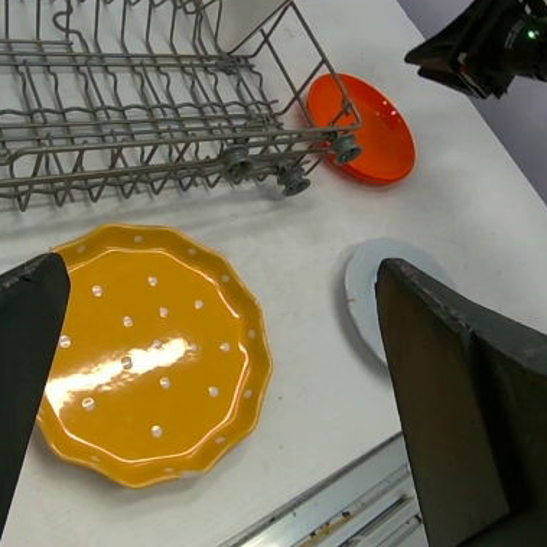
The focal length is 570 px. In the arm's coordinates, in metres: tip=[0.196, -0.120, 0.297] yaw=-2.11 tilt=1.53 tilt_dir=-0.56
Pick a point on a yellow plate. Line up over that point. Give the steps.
Yellow plate: pixel (160, 367)
Where the gripper would land: (34, 472)
Error right in the picture ~ 0.074 m
Error up in the picture ~ 0.078 m
Picture right, in the arm's axes = (cos(yaw), sin(yaw)) = (cos(-2.11), sin(-2.11)) = (-0.513, -0.858)
Picture up, in the arm's axes = (-sin(yaw), cos(yaw)) = (0.858, -0.513)
Move = error right * picture right + error up * picture up = 0.074 * (-0.513, -0.858) + 0.078 * (0.858, -0.513) = (0.029, -0.104) m
Target = tip + move = (0.196, -0.120) + (0.029, -0.104) = (0.225, -0.224) m
Distance to move = sqrt(0.029**2 + (-0.104)**2) = 0.108 m
Lined up to begin with (within 0.02 m)? 0.108 >= 0.02, so no
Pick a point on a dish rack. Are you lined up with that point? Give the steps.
Dish rack: pixel (42, 62)
Where the gripper would land: (34, 472)
Error right in the picture ~ -0.069 m
Error up in the picture ~ 0.342 m
Picture right, in the arm's axes = (cos(yaw), sin(yaw)) = (cos(-2.11), sin(-2.11)) = (-0.513, -0.858)
Picture up, in the arm's axes = (-sin(yaw), cos(yaw)) = (0.858, -0.513)
Move = error right * picture right + error up * picture up = -0.069 * (-0.513, -0.858) + 0.342 * (0.858, -0.513) = (0.329, -0.116) m
Target = tip + move = (0.196, -0.120) + (0.329, -0.116) = (0.525, -0.236) m
Distance to move = sqrt(0.329**2 + (-0.116)**2) = 0.349 m
Lined up (within 0.02 m)? 0.349 >= 0.02, so no
